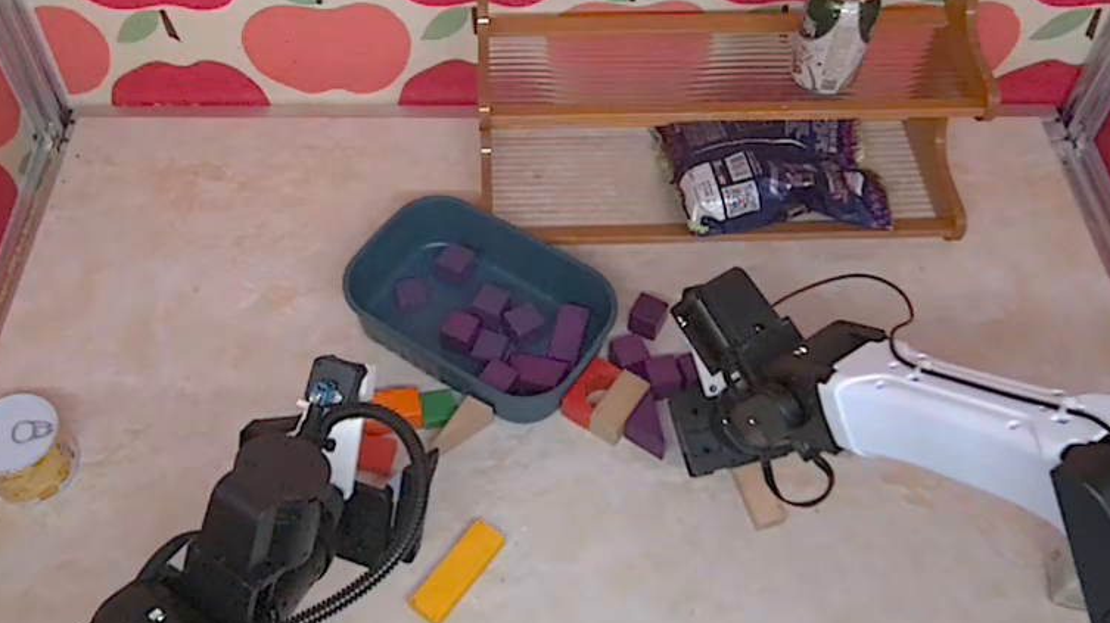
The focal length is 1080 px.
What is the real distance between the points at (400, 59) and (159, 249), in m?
0.335
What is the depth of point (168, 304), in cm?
107.0
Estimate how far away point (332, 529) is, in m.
0.711
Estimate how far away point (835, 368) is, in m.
0.670
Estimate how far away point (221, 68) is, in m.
1.231
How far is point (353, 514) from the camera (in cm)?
73.3
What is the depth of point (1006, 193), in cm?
115.9
